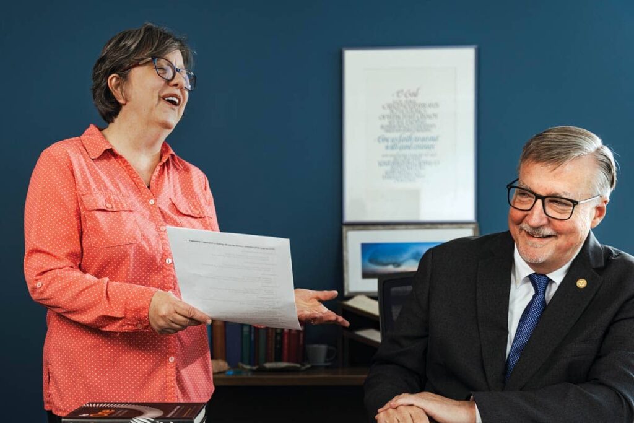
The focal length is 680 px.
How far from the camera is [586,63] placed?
375 cm

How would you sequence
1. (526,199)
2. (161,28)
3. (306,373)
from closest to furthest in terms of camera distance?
(526,199) < (161,28) < (306,373)

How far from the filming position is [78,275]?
1.84 meters

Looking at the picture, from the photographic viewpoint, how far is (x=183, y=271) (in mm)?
1675

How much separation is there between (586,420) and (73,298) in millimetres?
1351

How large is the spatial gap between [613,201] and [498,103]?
33.1 inches

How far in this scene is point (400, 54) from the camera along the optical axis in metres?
3.70

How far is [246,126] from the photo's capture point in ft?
12.3

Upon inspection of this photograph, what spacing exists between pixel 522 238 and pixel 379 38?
217cm

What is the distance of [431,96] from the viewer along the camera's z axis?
3.72 m

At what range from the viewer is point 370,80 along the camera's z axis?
3.71 m

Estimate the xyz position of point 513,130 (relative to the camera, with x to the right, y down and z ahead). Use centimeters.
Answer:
(109, -45, 376)

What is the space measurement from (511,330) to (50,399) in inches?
52.8

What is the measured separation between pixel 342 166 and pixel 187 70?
1616 mm

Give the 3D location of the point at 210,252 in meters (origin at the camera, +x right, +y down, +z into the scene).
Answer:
(-0.25, 0.10, 1.62)

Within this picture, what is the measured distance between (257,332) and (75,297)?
176cm

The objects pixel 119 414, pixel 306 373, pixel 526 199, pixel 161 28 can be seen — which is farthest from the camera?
pixel 306 373

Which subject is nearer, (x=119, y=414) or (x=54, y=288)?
(x=119, y=414)

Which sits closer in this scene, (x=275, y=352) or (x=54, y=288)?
(x=54, y=288)

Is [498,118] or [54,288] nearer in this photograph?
[54,288]

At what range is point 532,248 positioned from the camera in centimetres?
180

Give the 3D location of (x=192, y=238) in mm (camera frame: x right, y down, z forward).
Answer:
(-298, 65, 1618)

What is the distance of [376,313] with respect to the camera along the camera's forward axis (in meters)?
3.35
